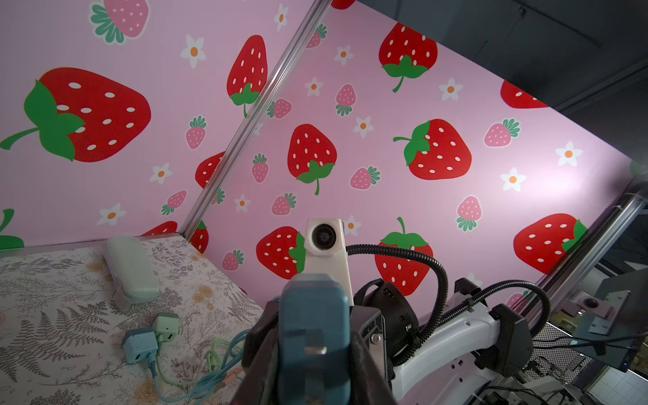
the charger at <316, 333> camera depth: 8.4 cm
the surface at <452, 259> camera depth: 68.1 cm
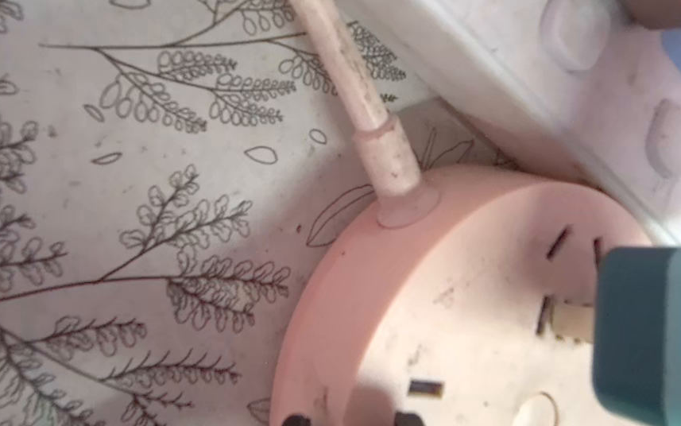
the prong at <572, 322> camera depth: 11.5 cm
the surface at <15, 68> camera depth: 8.9 cm
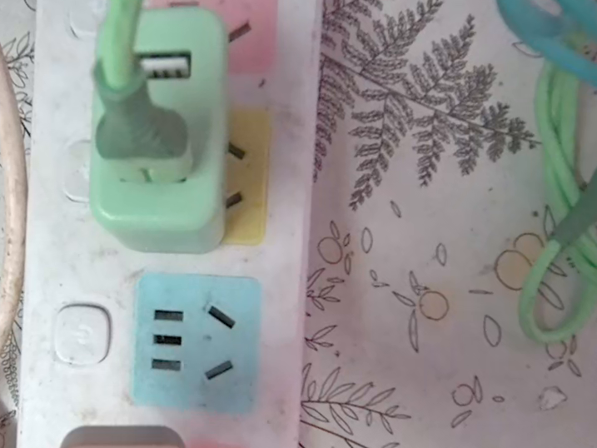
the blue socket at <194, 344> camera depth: 14.7 cm
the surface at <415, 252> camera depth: 18.9 cm
